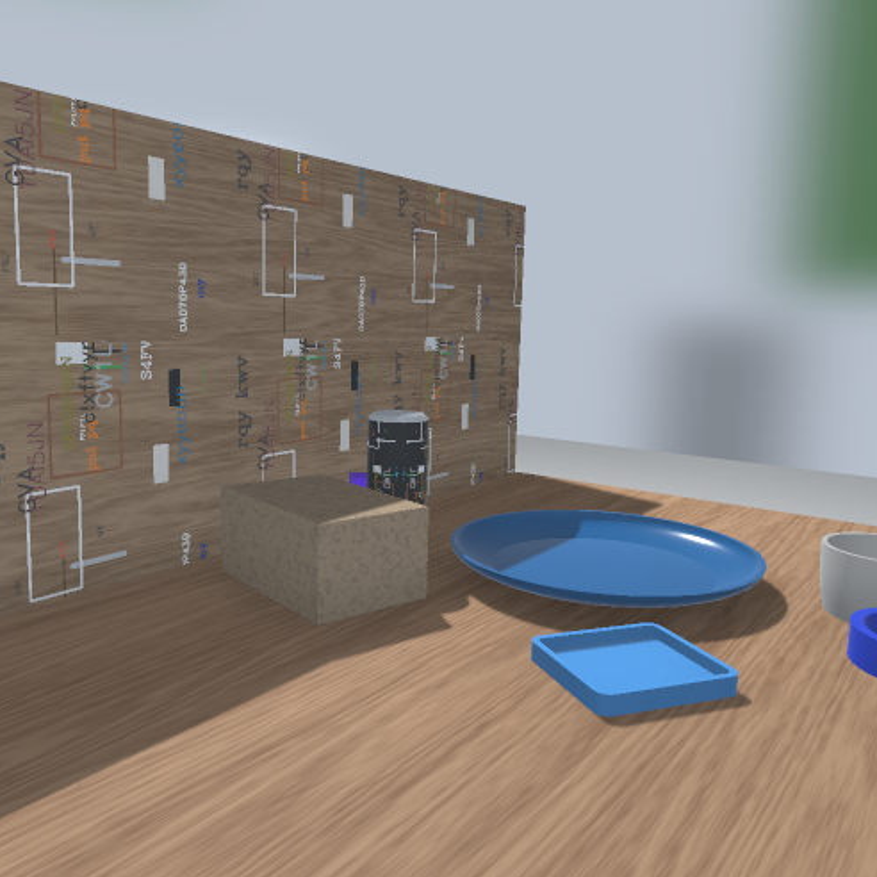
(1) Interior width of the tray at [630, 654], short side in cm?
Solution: 8
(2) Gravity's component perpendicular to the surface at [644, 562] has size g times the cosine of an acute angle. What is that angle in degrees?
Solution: 0
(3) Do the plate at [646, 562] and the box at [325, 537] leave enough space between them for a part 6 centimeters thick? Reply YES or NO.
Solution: NO
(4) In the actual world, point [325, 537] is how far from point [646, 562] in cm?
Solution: 31
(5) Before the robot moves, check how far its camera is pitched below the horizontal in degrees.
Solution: 9
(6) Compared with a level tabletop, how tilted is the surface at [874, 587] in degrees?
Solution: 87
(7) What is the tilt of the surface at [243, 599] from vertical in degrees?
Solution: 90
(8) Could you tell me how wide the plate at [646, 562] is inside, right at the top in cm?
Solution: 25
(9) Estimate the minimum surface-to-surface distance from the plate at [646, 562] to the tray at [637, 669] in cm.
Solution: 2
